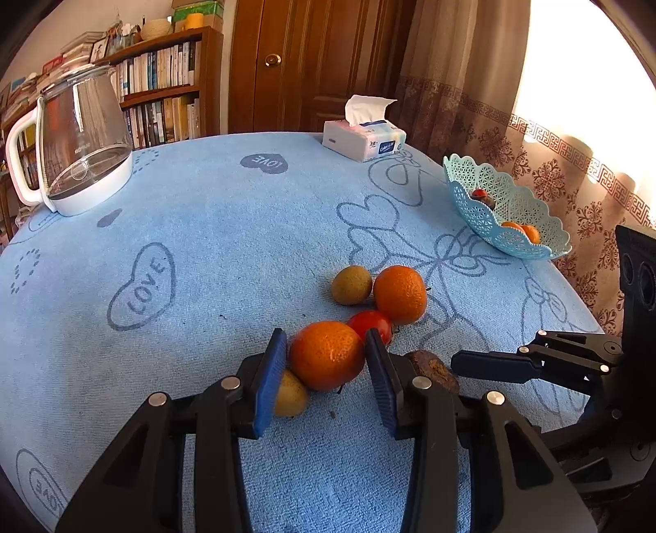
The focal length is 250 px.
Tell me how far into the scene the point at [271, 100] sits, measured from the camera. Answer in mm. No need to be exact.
Approximately 985 millimeters
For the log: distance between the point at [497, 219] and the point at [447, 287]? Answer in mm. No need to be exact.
Approximately 209 millimeters
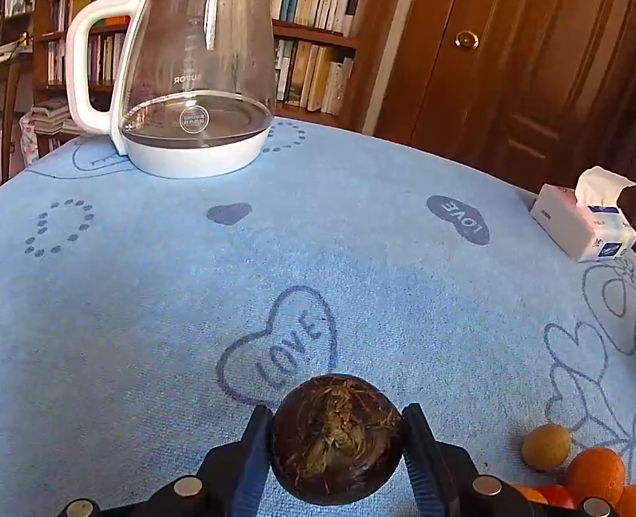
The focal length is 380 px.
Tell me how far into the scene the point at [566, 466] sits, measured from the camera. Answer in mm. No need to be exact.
Approximately 155 millimeters
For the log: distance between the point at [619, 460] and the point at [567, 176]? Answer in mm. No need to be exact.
Approximately 1229 millimeters
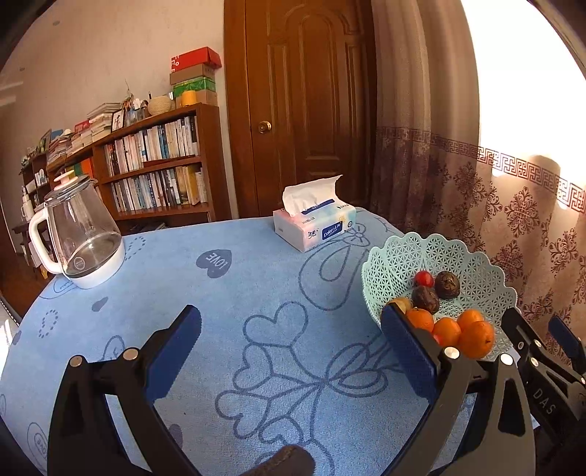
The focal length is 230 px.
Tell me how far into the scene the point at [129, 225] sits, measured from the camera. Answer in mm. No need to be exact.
Approximately 1202 millimeters
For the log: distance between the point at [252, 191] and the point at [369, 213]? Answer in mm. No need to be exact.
Approximately 917 millimeters
